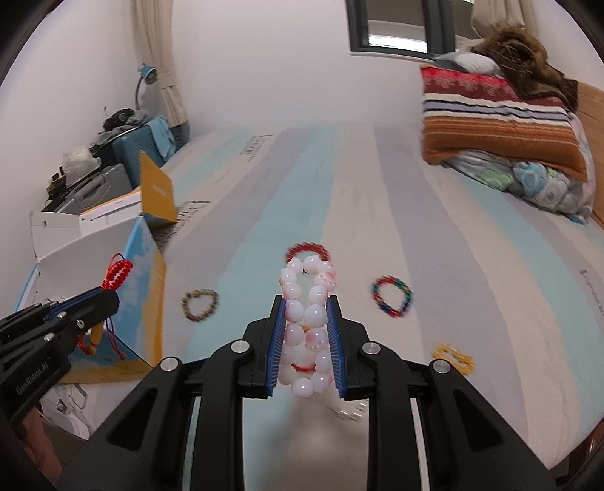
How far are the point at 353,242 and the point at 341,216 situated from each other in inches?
3.66

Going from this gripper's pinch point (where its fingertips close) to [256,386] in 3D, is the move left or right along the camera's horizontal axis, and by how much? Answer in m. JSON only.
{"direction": "left", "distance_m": 0.018}

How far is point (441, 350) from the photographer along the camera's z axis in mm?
230

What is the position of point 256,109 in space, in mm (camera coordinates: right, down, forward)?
(-276, -724, 1058)

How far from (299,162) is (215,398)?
78.0 centimetres

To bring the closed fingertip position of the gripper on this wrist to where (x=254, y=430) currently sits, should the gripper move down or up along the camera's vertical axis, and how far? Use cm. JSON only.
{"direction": "down", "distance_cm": 15.5}

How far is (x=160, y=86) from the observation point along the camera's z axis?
33.45 inches

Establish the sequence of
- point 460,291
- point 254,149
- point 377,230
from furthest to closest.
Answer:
point 254,149 > point 377,230 > point 460,291

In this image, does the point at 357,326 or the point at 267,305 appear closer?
the point at 357,326

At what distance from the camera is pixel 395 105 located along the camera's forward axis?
3.103 feet

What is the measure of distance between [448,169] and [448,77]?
376mm

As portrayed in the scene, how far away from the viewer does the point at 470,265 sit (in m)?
0.34

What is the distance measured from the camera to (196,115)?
1.09 metres

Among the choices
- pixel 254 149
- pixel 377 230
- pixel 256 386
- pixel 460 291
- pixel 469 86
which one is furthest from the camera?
pixel 254 149

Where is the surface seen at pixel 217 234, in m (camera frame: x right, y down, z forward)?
(-0.190, -0.024, 0.462)

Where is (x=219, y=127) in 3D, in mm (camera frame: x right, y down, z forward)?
(-508, -677, 1135)

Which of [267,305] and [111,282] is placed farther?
[267,305]

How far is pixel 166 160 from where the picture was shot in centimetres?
103.7

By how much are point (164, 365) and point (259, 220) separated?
1.471 ft

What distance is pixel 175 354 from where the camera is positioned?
0.25m

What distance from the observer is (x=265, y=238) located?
1.440 ft

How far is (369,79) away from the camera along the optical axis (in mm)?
890

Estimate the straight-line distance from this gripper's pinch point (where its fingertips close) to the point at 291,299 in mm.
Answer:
16

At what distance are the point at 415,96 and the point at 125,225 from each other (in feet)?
4.11

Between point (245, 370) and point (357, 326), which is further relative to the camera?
point (357, 326)

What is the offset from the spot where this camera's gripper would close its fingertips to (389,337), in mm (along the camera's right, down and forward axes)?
(99, 76, 129)

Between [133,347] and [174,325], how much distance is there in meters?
0.10
